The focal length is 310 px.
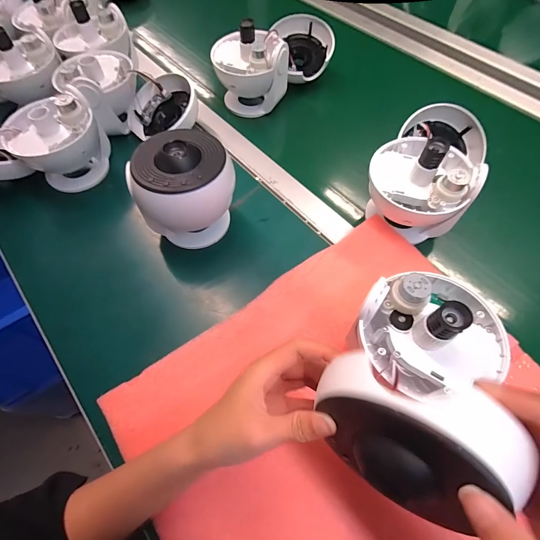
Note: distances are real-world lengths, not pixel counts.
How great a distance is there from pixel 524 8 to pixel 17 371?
147.8 cm

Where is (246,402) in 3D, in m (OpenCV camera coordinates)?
(-0.016, 0.091, 0.201)

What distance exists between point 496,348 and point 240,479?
9.69 inches

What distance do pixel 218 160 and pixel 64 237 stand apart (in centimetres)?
24.3

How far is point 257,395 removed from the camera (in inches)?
8.01

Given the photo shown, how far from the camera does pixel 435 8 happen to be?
989 millimetres

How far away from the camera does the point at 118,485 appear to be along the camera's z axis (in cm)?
20.4

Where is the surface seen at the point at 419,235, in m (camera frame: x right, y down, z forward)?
(0.199, -0.044, 0.421)

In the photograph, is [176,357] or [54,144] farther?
[54,144]

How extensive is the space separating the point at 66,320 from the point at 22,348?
364 mm

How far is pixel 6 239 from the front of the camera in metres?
0.414

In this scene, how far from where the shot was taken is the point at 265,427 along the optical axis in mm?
191

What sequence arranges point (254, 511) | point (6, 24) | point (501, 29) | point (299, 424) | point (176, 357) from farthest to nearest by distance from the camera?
point (501, 29)
point (6, 24)
point (176, 357)
point (254, 511)
point (299, 424)

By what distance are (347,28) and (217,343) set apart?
707mm

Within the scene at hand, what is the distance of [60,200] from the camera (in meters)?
0.458

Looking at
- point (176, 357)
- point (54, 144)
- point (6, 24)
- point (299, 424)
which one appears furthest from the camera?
point (6, 24)

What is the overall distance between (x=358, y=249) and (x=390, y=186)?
0.264ft

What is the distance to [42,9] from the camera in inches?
21.49

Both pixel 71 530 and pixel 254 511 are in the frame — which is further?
pixel 254 511

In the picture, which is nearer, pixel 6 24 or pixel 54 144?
pixel 54 144

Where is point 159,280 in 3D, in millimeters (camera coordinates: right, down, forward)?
(-146, 15, 404)

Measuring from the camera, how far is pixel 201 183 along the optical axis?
1.078 ft

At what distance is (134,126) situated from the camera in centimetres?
52.7
